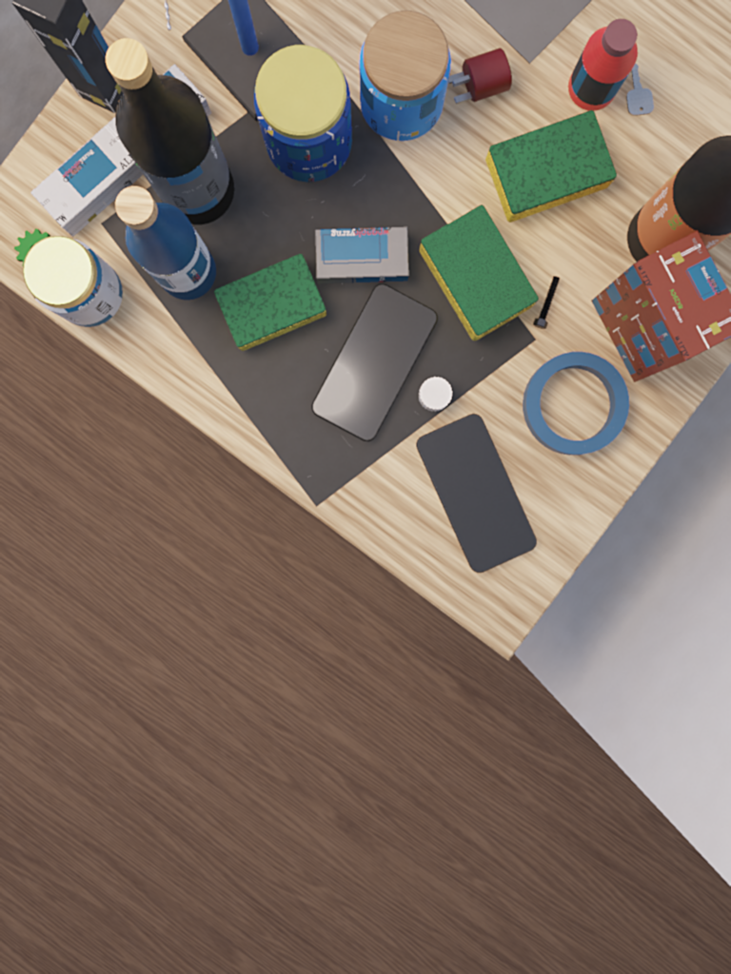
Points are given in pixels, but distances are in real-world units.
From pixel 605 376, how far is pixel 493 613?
26.6 cm

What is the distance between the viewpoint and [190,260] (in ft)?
2.936

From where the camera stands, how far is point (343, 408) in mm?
1003

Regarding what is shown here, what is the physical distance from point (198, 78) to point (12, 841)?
1.241 m

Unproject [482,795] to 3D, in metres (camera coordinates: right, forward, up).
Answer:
(0.192, 1.615, -0.508)

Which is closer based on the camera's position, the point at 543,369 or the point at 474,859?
the point at 543,369

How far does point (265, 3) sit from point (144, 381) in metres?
0.405

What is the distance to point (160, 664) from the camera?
1.617 meters

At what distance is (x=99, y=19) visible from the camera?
4.479 ft

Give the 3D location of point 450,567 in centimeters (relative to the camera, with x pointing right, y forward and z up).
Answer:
(8.8, 101.1, -8.3)

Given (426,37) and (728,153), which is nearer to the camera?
(728,153)

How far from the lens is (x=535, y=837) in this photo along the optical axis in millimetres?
1614

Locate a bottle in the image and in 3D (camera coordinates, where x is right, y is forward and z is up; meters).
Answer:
[166,244], at (-0.172, 0.846, 0.209)

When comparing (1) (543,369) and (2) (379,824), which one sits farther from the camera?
(2) (379,824)

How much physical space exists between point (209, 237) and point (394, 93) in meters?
0.241

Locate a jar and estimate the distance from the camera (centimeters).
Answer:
(72, 281), 90.8 centimeters

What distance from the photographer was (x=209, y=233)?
101.3cm

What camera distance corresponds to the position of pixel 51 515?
161.9cm

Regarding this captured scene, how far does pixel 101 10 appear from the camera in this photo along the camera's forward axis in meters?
1.355
